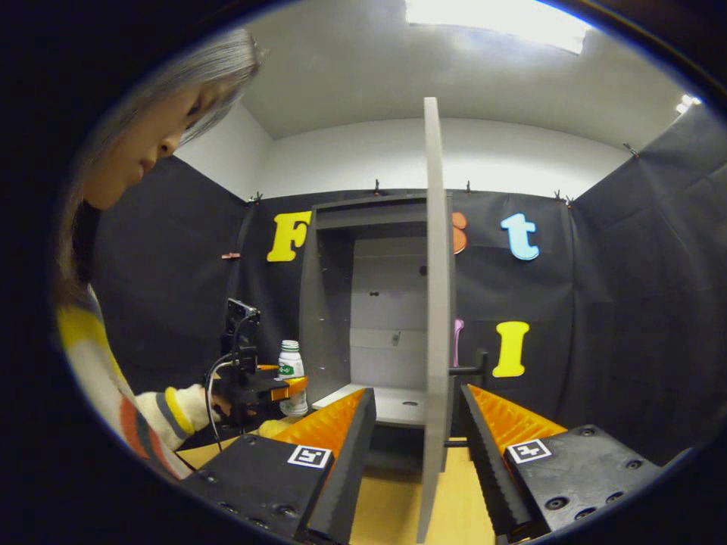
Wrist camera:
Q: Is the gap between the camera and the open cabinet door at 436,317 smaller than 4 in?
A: no
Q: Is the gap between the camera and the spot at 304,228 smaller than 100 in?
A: yes
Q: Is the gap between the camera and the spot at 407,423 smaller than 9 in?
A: no
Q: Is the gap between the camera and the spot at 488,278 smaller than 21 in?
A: no
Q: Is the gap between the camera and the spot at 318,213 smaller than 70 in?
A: yes
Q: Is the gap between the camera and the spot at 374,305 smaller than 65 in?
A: yes
